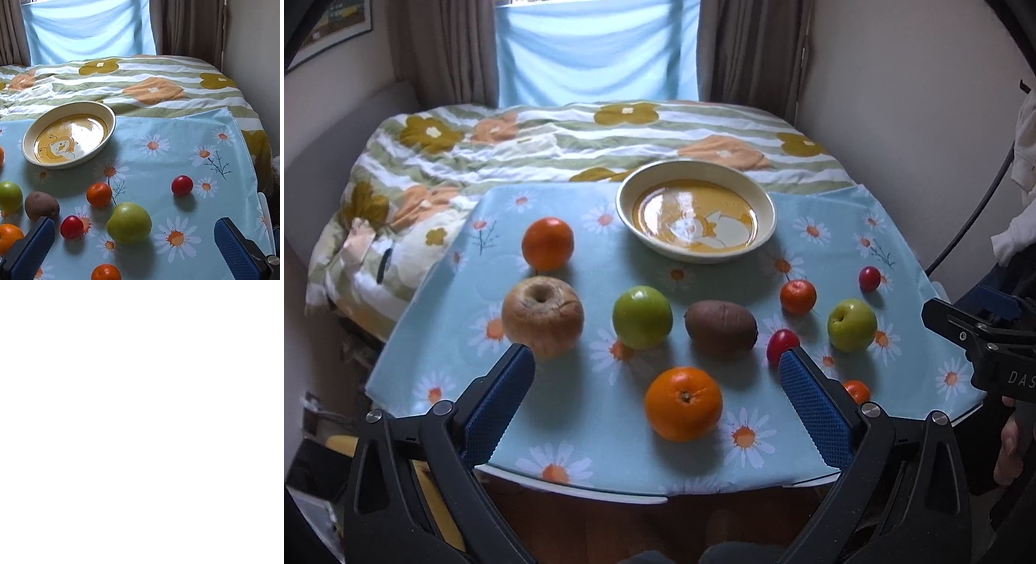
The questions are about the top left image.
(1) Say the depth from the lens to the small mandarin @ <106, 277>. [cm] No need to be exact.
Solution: Its depth is about 18 cm.
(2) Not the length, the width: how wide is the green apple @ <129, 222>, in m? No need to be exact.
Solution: Probably around 0.05 m.
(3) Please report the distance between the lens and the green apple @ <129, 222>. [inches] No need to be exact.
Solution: It's roughly 8 in from the lens.
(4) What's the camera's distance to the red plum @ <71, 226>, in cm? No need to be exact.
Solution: 23 cm from the camera.
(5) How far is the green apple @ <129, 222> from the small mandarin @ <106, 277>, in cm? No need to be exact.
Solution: Looks like 7 cm.
